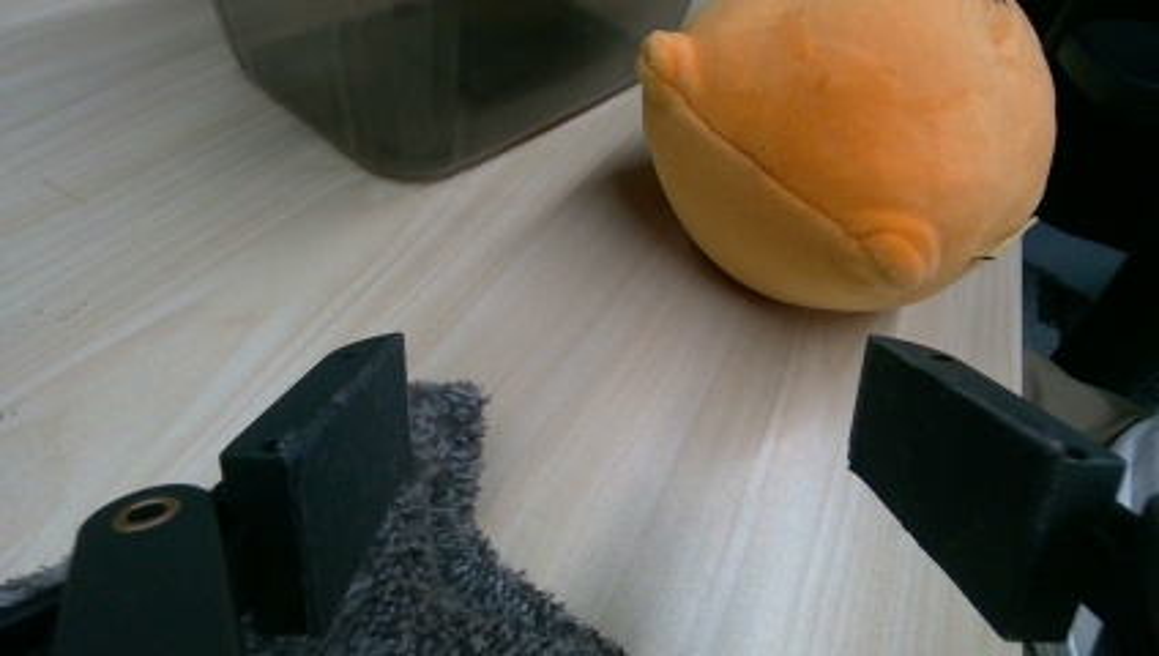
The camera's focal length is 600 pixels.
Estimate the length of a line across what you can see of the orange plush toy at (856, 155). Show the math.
Real span: about 12.2 cm
Opposite edges: (651, 155), (1051, 155)
Span in pixels = 1051 - 651 = 400 px
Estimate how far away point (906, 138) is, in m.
0.159
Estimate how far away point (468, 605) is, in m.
0.128
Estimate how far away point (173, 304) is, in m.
0.181
